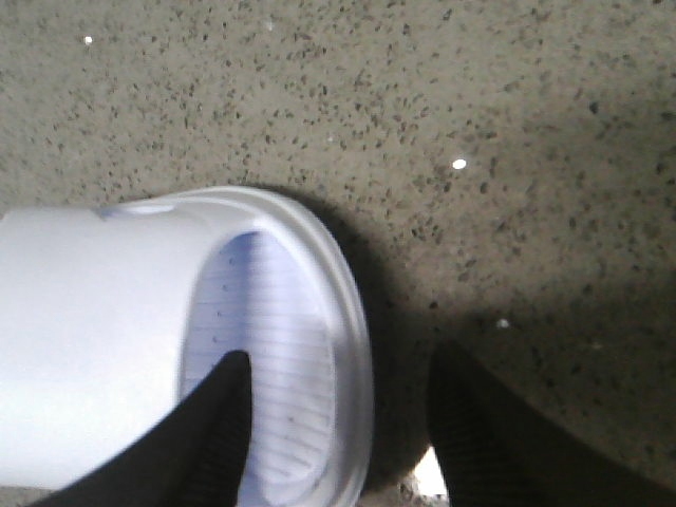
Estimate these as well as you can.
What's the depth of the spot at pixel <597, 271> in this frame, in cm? 12.8 cm
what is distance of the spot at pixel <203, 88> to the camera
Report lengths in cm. 21.0 cm
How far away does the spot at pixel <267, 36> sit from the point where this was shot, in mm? 197 mm
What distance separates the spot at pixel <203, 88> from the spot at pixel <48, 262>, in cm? 9.2 cm
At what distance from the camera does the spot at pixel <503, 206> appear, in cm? 14.2 cm
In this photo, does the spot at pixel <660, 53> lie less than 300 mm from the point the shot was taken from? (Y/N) Y
